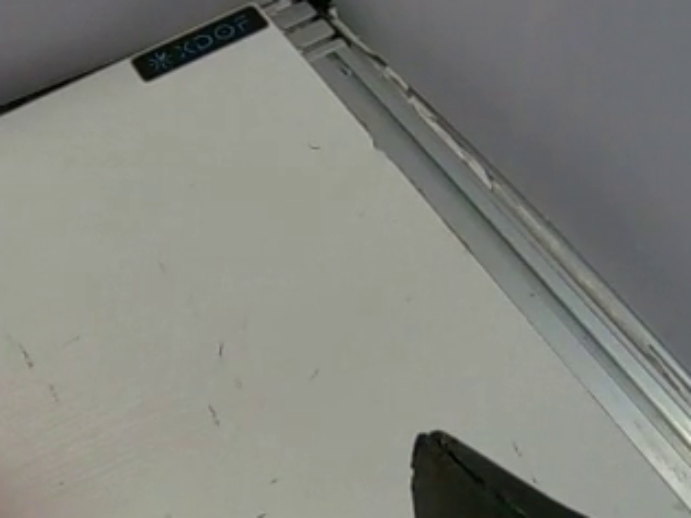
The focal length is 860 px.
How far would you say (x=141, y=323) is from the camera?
0.534 metres

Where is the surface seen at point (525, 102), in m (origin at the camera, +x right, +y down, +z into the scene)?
(0.108, -0.094, 0.560)

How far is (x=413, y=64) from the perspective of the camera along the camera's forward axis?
665 millimetres

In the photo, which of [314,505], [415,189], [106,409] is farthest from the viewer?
[415,189]

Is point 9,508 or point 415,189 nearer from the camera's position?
point 9,508

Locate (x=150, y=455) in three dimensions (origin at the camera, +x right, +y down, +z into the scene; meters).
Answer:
(-0.112, 0.113, 0.478)

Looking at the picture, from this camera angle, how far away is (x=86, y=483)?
1.538ft

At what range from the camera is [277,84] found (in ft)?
2.154

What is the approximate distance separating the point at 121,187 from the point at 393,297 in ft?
0.704

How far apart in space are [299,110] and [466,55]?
121 millimetres

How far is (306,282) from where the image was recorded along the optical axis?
1.789ft

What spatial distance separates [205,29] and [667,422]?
45.0cm

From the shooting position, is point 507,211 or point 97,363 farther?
point 507,211

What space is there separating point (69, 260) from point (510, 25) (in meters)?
0.314

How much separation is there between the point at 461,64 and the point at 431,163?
0.067 meters

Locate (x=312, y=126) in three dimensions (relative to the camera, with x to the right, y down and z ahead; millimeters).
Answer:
(-25, -93, 628)

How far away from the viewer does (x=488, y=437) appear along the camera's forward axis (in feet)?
1.555

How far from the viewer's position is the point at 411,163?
616 mm

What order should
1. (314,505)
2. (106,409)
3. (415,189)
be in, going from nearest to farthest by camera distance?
(314,505) < (106,409) < (415,189)

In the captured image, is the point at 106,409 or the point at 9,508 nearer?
the point at 9,508

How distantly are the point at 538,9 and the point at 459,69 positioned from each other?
107mm

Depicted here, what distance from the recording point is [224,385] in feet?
1.652

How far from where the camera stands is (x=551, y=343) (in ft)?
1.690
